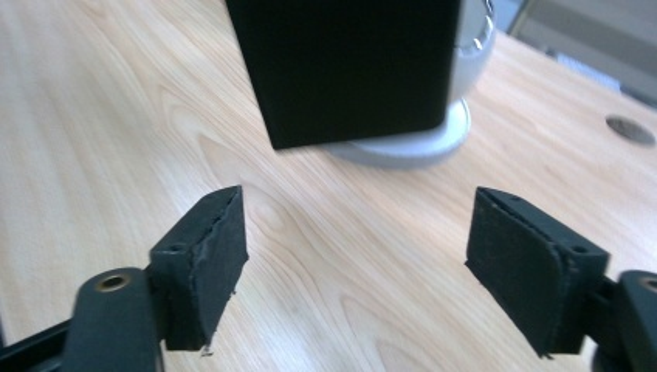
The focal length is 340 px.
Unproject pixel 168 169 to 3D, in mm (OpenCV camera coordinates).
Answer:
(-105, -10, 220)

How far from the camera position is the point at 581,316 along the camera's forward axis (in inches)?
2.71

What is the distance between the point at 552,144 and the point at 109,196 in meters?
0.36

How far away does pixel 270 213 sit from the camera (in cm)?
21.1

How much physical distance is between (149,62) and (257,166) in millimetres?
157

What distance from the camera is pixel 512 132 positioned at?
1.038 ft

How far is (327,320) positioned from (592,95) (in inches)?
16.85

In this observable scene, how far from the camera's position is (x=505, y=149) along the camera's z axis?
0.30 m

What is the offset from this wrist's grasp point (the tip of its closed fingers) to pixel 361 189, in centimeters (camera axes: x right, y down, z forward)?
(1.5, -0.4, 12.4)

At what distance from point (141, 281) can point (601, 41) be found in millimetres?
1482

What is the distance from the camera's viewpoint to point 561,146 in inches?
12.38

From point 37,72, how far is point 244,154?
183 millimetres

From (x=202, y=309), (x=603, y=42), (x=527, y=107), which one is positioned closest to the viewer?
(x=202, y=309)

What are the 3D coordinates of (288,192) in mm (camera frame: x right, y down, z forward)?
(-26, 5, 224)

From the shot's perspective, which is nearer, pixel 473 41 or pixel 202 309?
pixel 202 309

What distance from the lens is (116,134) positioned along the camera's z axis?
9.19 inches

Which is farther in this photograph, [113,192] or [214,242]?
[113,192]

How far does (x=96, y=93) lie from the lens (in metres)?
0.26

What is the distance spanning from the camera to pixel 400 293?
0.622ft

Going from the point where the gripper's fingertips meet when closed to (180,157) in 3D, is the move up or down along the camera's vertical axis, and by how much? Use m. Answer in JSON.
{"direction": "up", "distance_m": 0.026}

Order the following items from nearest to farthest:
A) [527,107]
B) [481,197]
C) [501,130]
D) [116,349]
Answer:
[116,349] → [481,197] → [501,130] → [527,107]

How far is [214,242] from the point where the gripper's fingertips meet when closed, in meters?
0.05

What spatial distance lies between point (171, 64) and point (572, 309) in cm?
32.8

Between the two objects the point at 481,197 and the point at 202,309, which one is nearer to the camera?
the point at 202,309

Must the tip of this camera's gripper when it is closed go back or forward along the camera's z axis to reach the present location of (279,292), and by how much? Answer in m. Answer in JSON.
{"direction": "forward", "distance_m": 0.066}

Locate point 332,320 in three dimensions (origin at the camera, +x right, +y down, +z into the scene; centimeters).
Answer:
(0.2, 6.9, 17.3)

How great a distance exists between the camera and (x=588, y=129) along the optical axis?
0.34 metres
